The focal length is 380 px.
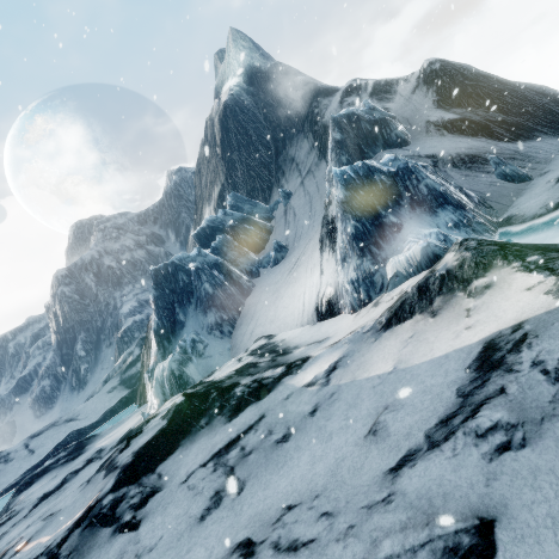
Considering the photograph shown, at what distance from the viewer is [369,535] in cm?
424

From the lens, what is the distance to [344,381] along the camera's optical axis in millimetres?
8750

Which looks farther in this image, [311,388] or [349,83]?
[349,83]

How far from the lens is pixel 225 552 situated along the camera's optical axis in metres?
5.90

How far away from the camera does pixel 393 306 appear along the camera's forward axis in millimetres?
10502

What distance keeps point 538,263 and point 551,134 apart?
1891 centimetres

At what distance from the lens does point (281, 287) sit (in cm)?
2266

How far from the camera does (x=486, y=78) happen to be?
24.3 metres

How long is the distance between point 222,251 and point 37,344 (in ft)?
213

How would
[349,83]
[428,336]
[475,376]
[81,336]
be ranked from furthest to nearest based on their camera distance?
[81,336] > [349,83] > [428,336] > [475,376]

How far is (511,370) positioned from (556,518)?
6.67 feet

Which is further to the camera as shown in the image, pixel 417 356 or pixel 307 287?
pixel 307 287

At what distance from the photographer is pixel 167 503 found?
27.4ft

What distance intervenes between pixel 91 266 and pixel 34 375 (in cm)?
2052

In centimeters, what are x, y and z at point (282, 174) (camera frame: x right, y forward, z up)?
(38, 3647, 1031)

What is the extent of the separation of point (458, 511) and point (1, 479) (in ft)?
133

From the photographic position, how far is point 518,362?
4.87 metres

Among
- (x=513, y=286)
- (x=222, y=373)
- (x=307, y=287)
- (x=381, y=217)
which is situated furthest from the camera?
(x=307, y=287)

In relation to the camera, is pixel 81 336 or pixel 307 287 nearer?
pixel 307 287

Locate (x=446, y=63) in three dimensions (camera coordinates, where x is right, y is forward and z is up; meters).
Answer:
(12.18, 25.45, 15.78)

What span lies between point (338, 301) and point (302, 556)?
39.9 ft

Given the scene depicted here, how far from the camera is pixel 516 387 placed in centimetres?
452

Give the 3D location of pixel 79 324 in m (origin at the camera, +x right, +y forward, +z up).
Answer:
(-31.39, 65.02, -6.61)
